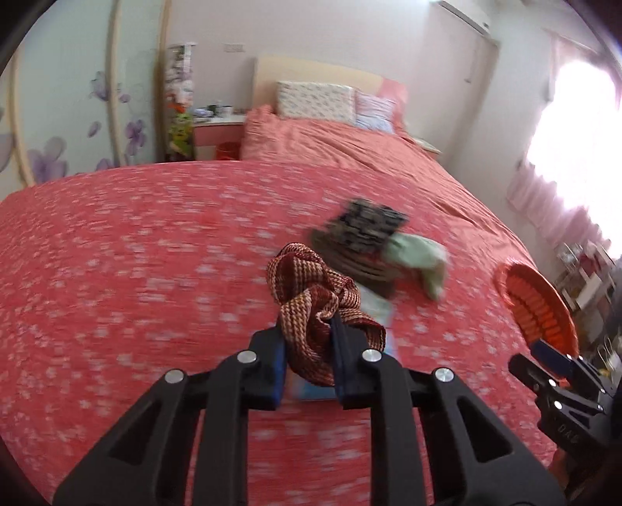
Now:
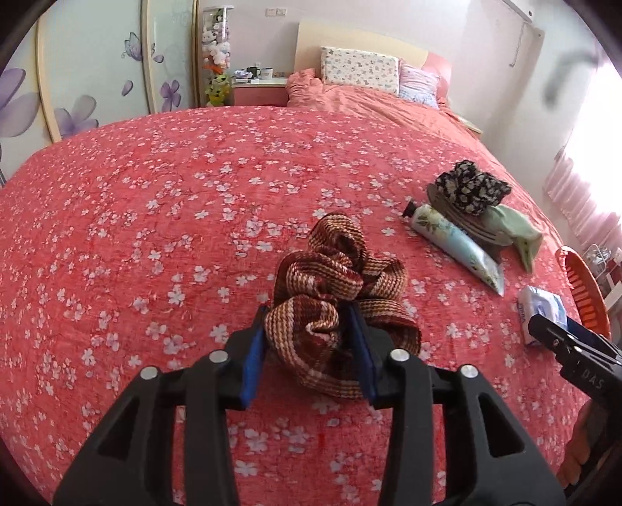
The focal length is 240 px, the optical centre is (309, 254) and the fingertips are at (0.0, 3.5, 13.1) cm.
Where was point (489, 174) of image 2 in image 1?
[384, 209]
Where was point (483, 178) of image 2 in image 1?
[372, 214]
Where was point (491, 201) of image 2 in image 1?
[379, 236]
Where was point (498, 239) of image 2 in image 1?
[385, 274]
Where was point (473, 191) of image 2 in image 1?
[360, 230]
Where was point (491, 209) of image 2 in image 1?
[390, 242]
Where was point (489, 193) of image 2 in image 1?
[378, 229]
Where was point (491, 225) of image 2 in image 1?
[388, 259]
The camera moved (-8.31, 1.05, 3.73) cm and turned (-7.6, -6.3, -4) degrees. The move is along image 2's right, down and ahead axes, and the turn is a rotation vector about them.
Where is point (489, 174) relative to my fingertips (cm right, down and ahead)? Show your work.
Same point in image 1: (384, 209)
Lens distortion: too large to triangulate
Estimated depth: about 19.8 cm
Right of the camera: about 19.9 cm
Down from the camera: about -8.8 cm
From the fingertips = (right, down, depth) - fingertips = (19.9, -8.8, 19.8) - (0.0, 3.5, 13.1) = (19.9, -12.3, 6.7) cm
Between the fingers? no
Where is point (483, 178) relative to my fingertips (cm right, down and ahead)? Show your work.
Same point in image 1: (372, 214)
Lens distortion: too large to triangulate
Estimated depth: about 18.7 cm
Right of the camera: about 17.7 cm
Down from the camera: about -7.8 cm
From the fingertips = (right, down, depth) - fingertips = (17.7, -7.8, 18.7) - (0.0, 3.5, 13.1) = (17.7, -11.3, 5.6) cm
Between the fingers? no
